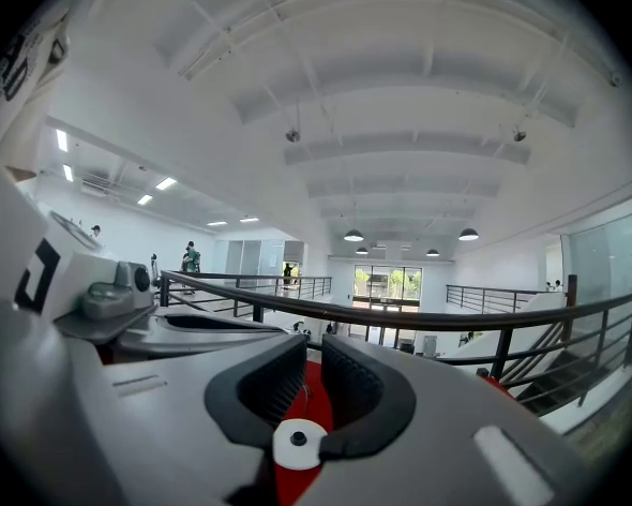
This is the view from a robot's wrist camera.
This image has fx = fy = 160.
- What's the range from the camera to the spot at <295, 232>? Use a full sentence.
- Along the camera's viewing axis, the spot at <295, 232> is 4.89 m out.
- Tell me the depth offset from the spot at <378, 322> to the spot at <205, 119>. Use a full sentence.
- The depth offset of the spot at <205, 119> relative to the spot at <378, 322> is 1.01 m.
- How far from the camera would you say the spot at <175, 205> is? Use a full sentence.
- Seen from the camera, the spot at <175, 205> lies at a depth of 5.28 m.
- Farther one, the spot at <392, 318> or the spot at <169, 229>? Use a full sentence.
- In this photo, of the spot at <392, 318> and the spot at <169, 229>, the more distant one is the spot at <169, 229>.
- Estimate, in the real 3D scene, the distance from the spot at <205, 119> to the spot at <169, 229>. Use a full sentence.
- Going straight from the spot at <205, 119> to the spot at <169, 229> covers 5.94 m.
- Is it more than 10 m from the camera to the spot at <422, 270>?
- Nope
- how far apart the spot at <422, 270> and the spot at <392, 318>
Use a full sentence.
- The 3D distance between the spot at <422, 270> and the spot at <392, 318> comes to 7.26 m.
